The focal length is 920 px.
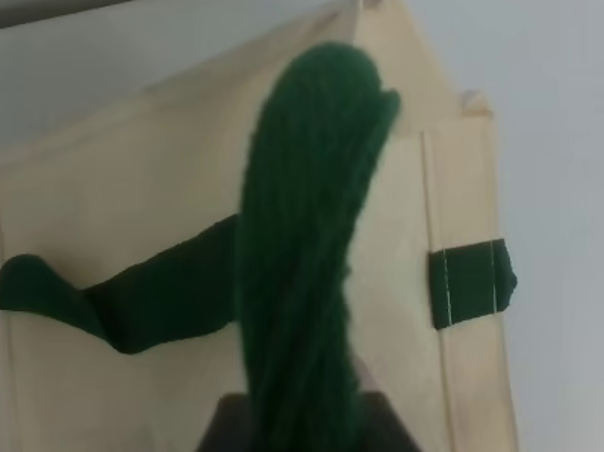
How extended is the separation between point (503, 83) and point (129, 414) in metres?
0.26

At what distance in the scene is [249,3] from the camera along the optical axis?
0.49 m

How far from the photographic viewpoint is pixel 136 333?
1.362 ft

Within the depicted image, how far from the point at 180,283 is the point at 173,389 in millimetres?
49

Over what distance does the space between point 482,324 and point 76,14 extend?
26.3 centimetres

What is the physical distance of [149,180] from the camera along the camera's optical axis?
0.44m

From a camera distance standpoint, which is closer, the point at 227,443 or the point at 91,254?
the point at 227,443

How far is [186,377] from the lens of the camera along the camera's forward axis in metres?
0.41

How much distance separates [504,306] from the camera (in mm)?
456

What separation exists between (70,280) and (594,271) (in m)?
0.26

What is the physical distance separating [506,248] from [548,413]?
0.08 metres

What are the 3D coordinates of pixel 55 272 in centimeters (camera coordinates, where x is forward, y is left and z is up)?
(43.2, 11.7, -2.2)

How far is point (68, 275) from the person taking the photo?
0.43 metres

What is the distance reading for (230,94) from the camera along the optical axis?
1.439ft

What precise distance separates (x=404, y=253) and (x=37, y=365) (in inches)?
7.17

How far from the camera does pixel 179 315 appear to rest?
1.344ft

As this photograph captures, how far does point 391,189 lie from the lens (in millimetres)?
446

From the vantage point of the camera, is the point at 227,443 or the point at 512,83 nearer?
the point at 227,443

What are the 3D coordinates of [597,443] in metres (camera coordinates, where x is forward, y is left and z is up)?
(0.459, -0.145, -0.107)

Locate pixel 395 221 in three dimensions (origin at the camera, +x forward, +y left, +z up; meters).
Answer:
(0.442, -0.045, 0.002)
